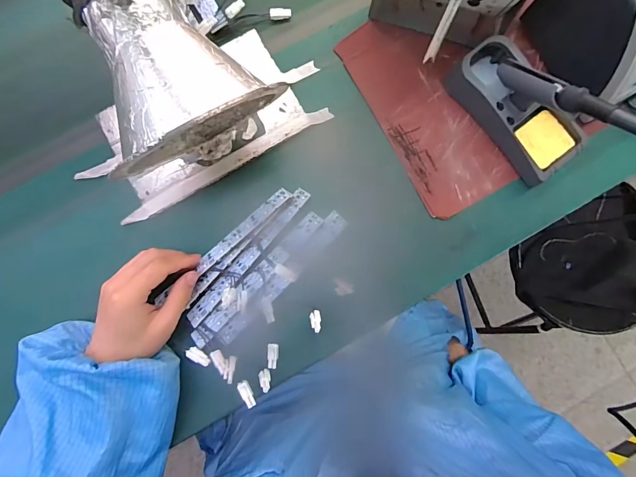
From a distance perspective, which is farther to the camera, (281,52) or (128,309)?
(281,52)

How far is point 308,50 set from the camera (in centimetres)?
45.2

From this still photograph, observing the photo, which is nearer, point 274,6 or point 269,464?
point 269,464

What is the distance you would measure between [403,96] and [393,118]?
3.0cm

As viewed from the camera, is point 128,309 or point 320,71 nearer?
point 128,309

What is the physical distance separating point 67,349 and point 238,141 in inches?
11.14

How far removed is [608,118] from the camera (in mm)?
336

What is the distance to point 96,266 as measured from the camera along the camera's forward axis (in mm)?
585

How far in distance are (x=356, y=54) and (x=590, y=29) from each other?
24.8 cm

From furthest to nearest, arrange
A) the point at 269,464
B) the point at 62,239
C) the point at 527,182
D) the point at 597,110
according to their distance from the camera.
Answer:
the point at 62,239, the point at 527,182, the point at 269,464, the point at 597,110

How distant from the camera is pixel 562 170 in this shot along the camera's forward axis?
1.436 feet

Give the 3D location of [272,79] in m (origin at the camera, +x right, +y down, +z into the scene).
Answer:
(-0.054, -0.189, 0.436)

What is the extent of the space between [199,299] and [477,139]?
1.237ft

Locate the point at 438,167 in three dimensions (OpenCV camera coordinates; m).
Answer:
(0.144, -0.085, 0.438)

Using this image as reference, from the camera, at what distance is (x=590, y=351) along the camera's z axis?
1.15 metres

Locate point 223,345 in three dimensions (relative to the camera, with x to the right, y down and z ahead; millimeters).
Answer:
(-102, 115, 393)

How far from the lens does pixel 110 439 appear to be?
34.3 centimetres

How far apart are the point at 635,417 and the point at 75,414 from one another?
4.918 feet

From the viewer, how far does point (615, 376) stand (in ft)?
3.77

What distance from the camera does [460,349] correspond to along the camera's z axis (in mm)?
675

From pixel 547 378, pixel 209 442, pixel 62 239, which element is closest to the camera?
pixel 62 239

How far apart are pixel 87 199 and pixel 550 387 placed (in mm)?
1331

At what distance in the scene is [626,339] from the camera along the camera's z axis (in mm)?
1160
